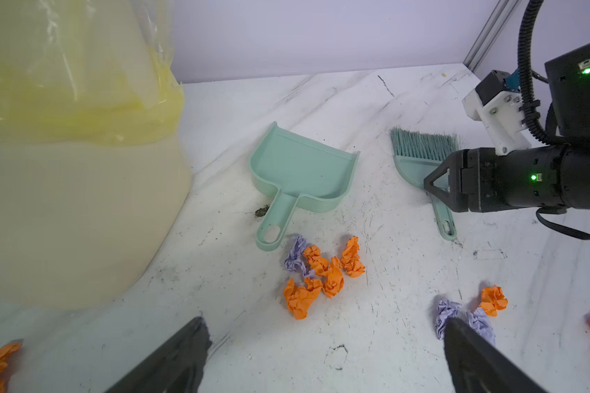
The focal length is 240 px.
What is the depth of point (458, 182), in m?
0.27
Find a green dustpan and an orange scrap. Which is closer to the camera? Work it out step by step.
Green dustpan: at (303, 172), depth ≈ 34.9 cm
Orange scrap: at (494, 301), depth ≈ 28.0 cm
Depths: 28.0 < 34.9
Closer: orange scrap
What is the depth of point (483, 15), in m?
0.57
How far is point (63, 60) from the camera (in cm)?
13.0
